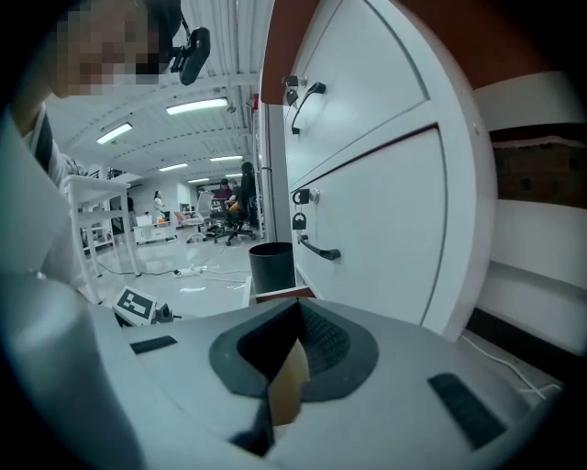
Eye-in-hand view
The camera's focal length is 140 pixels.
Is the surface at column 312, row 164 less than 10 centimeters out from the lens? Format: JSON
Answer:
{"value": false}
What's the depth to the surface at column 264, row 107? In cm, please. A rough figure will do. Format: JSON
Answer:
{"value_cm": 77}
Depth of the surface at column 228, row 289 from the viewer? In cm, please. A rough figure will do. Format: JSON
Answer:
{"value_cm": 78}
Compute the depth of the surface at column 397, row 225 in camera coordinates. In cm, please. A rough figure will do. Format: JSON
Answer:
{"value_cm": 8}
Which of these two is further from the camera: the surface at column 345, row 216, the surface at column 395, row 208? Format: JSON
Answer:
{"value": "surface at column 345, row 216"}
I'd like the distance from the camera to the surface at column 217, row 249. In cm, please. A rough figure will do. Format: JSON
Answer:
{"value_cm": 161}
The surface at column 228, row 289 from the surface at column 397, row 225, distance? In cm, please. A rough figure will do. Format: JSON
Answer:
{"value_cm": 93}
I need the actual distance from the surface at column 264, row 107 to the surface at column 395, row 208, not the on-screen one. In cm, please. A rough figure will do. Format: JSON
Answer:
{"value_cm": 112}
